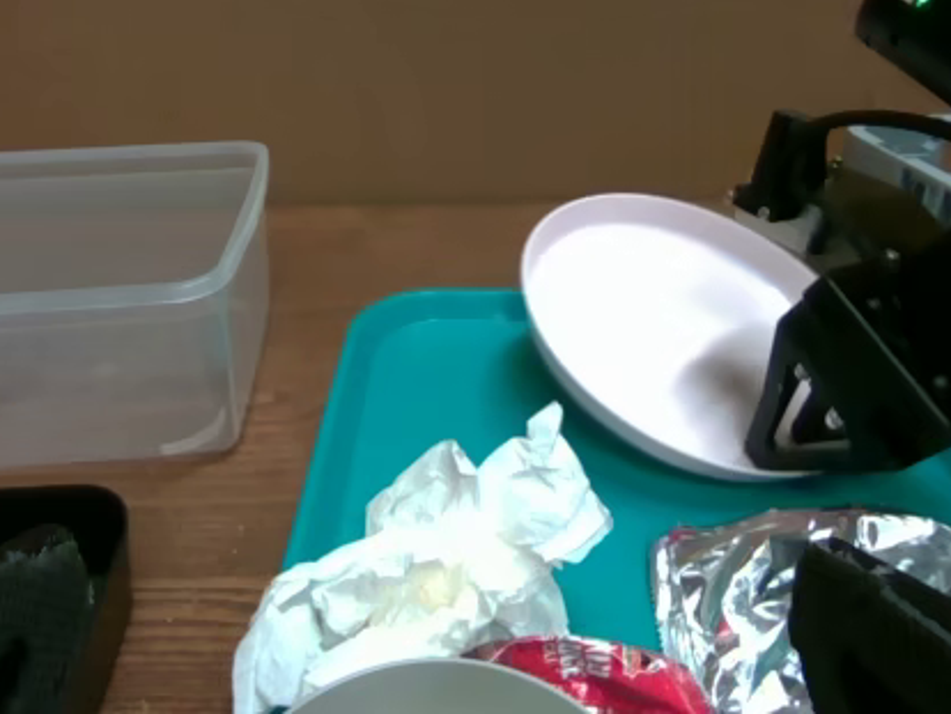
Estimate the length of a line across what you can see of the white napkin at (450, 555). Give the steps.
True span ≈ 12.1 cm
Endpoints: (251, 625), (600, 504)
Span in the image = √((600 − 251)² + (625 − 504)²) = 369 px
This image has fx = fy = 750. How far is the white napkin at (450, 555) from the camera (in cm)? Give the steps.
Distance = focal length × true span / span in the image = 750 × 12.1 / 369 = 24.6 cm
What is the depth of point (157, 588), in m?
0.295
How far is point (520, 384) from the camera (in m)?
0.401
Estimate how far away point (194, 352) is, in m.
0.324
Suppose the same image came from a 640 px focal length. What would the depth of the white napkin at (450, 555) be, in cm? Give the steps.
Distance = focal length × true span / span in the image = 640 × 12.1 / 369 = 21.0 cm
